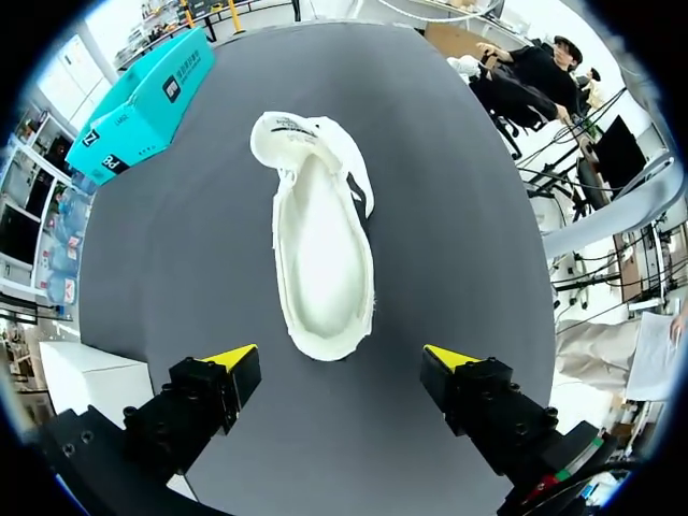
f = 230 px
For the point at (324,87) and the point at (280,120), whose distance to the camera is larger? Tell me briefly. I think the point at (324,87).
Of the point at (181,249) and the point at (256,119), which has the smaller depth? Tell me briefly. The point at (181,249).
How far away does the point at (258,306) sit from the point where this was shot? (in cm) Tell me briefly. I'd estimate 25.6cm.
From this vantage point, how far off is the point at (185,169)? (in cm) Tell me briefly. About 29.8cm from the camera.
Estimate how far the point at (185,169) lies from the point at (280,120) in the physical scene. (in cm) Tell me briefly. Somewhere around 29.3cm.
How far off is the point at (497,296) from whoever took this picture? (in cm) Tell me briefly. Its depth is about 26.2cm.
